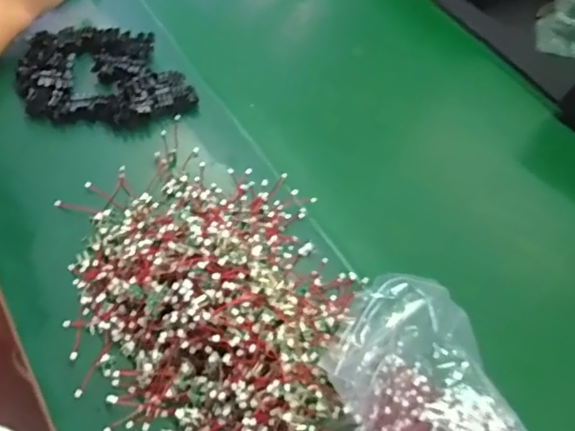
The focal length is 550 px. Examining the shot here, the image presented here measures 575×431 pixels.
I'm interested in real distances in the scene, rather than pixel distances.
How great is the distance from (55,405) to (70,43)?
0.412 metres

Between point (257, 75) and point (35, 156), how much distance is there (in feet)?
3.108

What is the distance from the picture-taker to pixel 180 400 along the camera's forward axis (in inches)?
18.01

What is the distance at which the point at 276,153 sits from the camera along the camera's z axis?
141.4cm

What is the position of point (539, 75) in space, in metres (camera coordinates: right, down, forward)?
(0.332, -0.189, 0.765)

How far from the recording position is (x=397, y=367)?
0.491 metres

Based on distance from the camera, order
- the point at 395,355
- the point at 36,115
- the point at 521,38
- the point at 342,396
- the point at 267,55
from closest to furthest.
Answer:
the point at 342,396
the point at 395,355
the point at 36,115
the point at 521,38
the point at 267,55

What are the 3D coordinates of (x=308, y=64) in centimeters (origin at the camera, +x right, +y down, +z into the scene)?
(4.8, -38.1, 137.0)

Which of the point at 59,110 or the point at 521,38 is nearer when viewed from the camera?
the point at 59,110

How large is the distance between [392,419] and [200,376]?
0.512ft

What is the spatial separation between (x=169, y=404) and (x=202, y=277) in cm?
10.6

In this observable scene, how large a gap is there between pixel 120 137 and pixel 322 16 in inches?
34.22

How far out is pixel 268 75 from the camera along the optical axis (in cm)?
142.9

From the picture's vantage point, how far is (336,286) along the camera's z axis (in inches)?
21.02

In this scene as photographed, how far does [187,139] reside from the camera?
60.7cm

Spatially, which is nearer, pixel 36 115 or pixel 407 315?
pixel 407 315

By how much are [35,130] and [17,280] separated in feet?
0.579

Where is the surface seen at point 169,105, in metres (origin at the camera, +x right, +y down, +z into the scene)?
(-0.135, -0.125, 0.606)

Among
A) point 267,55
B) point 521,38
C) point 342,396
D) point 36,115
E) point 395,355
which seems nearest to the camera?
point 342,396

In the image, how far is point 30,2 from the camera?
58.7 centimetres

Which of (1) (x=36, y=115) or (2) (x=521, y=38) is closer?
(1) (x=36, y=115)

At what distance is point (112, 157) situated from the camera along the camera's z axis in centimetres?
58.0

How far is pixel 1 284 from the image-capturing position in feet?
1.610
